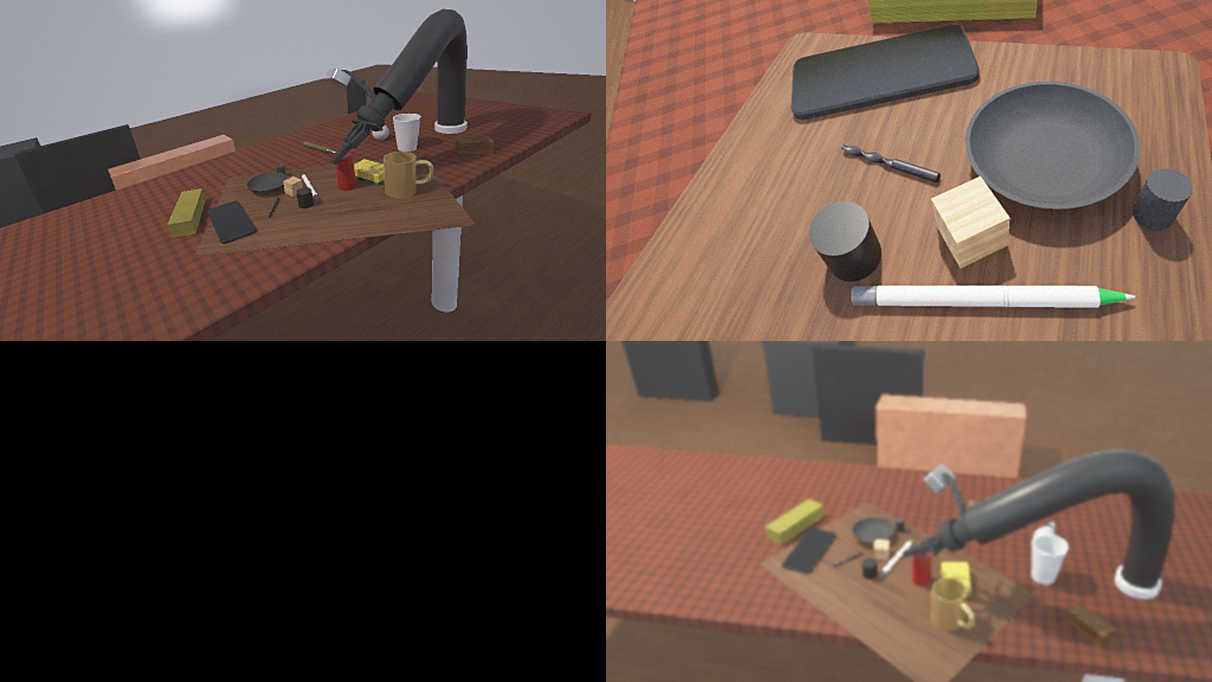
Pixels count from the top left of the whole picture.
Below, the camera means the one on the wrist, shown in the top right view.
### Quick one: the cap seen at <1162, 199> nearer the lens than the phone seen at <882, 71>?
yes

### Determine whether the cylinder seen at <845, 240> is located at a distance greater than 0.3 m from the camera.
no

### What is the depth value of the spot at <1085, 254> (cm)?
23.9 cm

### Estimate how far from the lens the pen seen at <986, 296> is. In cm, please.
22.3 cm

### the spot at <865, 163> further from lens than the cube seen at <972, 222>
yes

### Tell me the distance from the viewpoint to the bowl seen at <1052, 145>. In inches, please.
11.1 in

